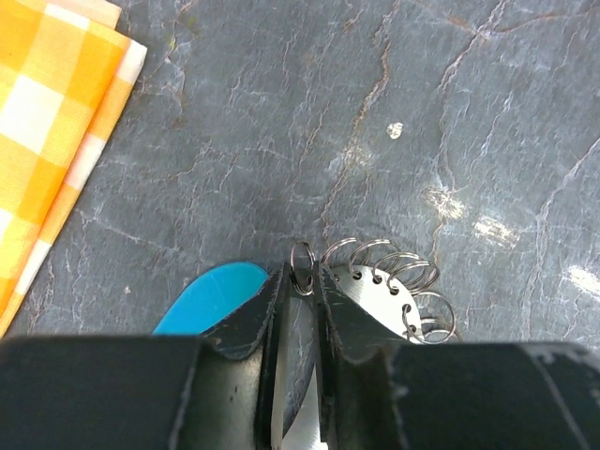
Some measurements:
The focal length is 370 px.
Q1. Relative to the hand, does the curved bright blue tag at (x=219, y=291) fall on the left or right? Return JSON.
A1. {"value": "left"}

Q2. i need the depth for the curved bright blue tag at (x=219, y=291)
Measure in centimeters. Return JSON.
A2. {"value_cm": 15.6}

